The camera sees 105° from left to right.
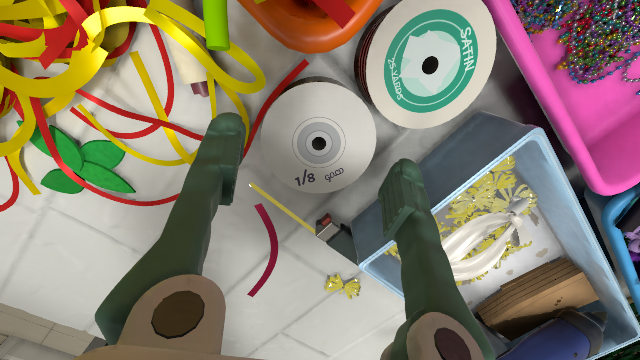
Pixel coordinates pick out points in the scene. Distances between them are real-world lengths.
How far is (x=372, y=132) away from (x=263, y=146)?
0.06 meters

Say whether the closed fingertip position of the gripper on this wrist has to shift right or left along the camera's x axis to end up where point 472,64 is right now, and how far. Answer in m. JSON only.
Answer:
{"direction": "right", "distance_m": 0.074}

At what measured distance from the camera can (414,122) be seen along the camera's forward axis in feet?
0.42

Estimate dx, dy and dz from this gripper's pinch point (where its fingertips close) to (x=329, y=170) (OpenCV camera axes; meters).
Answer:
(0.007, 0.005, 0.006)

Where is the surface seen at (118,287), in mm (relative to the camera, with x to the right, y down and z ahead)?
(-43, 23, 53)

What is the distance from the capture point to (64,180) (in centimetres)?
17.3

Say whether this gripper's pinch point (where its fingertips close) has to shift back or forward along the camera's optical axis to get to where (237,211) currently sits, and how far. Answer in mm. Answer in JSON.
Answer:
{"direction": "forward", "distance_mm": 57}

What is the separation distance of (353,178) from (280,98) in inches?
2.37

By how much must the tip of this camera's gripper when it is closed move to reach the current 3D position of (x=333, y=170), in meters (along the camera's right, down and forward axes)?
(0.009, 0.005, 0.006)

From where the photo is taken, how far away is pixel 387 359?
0.233ft

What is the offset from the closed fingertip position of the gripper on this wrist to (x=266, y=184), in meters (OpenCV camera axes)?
(-0.039, 0.014, 0.048)

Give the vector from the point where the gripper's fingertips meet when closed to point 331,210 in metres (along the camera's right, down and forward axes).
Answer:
(0.010, 0.035, 0.060)

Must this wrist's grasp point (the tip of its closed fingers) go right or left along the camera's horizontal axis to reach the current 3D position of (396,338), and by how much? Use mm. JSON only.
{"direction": "right", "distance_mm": 24}

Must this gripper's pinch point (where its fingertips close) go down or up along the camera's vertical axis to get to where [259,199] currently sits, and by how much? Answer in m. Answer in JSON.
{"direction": "down", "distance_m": 0.026}

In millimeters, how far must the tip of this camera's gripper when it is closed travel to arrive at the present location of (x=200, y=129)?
85

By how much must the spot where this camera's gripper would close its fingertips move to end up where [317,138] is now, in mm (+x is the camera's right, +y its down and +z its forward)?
(0, -16, 20)

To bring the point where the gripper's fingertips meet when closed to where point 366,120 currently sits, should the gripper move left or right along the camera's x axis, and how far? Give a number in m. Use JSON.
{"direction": "right", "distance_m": 0.026}

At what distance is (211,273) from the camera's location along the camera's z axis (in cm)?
22.2

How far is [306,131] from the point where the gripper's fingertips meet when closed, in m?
0.02

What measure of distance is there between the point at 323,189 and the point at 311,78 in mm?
68
